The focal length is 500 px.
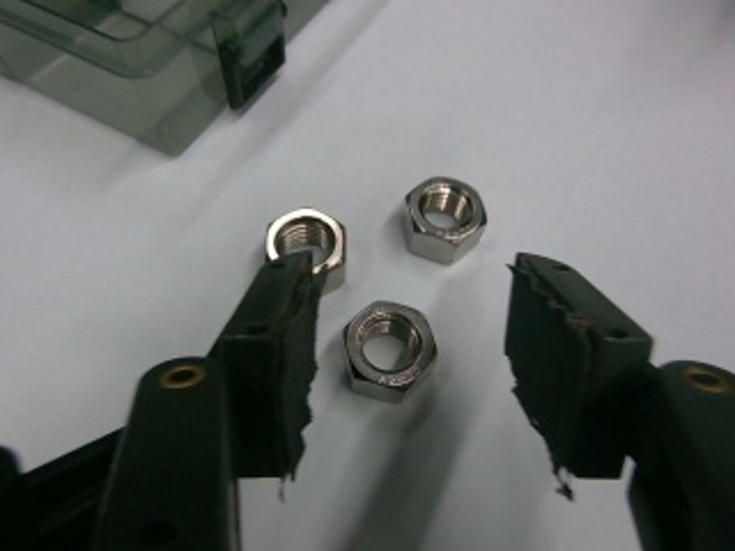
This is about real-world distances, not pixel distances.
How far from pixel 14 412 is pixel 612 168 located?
0.595 feet

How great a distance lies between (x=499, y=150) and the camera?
16.2cm

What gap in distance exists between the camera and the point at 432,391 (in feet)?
0.41

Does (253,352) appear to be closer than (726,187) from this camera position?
Yes

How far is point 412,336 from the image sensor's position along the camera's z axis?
0.400 feet

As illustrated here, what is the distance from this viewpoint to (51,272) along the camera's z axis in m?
0.13

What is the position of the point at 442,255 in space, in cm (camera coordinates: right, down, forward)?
(2.1, -0.5, 13.8)

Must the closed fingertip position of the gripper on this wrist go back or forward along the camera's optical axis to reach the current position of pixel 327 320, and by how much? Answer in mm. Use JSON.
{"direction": "forward", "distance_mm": 18}

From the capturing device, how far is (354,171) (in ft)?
0.51

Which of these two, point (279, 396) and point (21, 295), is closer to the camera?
point (279, 396)

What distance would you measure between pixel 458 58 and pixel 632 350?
145mm

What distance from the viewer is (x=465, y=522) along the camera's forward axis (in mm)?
110

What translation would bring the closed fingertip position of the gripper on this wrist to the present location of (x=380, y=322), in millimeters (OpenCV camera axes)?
(-7, 5, 10)

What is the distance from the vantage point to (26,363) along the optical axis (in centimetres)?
12.0

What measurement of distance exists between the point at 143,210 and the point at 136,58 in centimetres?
4.2

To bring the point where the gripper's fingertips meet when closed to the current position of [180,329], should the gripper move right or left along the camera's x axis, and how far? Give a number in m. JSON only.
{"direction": "left", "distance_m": 0.058}

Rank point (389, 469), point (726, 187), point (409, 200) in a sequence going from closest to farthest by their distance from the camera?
1. point (389, 469)
2. point (409, 200)
3. point (726, 187)

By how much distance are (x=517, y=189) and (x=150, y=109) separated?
0.360ft

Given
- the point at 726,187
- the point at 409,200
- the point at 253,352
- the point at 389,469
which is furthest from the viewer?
the point at 726,187

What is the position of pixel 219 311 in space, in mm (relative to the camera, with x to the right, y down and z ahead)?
(-39, 9, 130)

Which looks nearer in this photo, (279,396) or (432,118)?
(279,396)

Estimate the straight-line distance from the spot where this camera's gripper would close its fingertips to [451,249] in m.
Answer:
0.03

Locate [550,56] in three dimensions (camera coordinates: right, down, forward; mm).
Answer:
(69, -83, 186)

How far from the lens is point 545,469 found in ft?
0.38

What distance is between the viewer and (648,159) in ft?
0.54

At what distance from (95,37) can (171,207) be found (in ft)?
0.15
